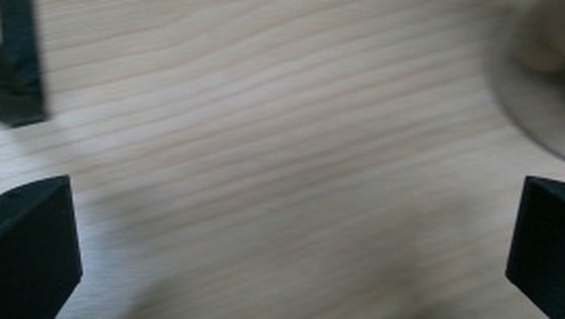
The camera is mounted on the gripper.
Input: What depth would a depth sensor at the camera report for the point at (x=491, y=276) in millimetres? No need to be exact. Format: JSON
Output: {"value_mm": 157}
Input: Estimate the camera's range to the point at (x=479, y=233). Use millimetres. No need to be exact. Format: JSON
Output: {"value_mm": 164}
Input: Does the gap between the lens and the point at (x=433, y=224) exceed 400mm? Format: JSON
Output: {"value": false}
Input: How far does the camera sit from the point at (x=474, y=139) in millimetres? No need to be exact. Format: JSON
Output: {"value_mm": 181}
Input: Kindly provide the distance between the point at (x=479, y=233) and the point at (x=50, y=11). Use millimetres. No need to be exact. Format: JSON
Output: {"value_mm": 189}
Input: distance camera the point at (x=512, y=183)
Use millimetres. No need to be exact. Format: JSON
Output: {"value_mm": 175}
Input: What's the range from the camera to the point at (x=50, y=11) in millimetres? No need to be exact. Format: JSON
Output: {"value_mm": 182}
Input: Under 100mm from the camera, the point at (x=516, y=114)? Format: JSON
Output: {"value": false}
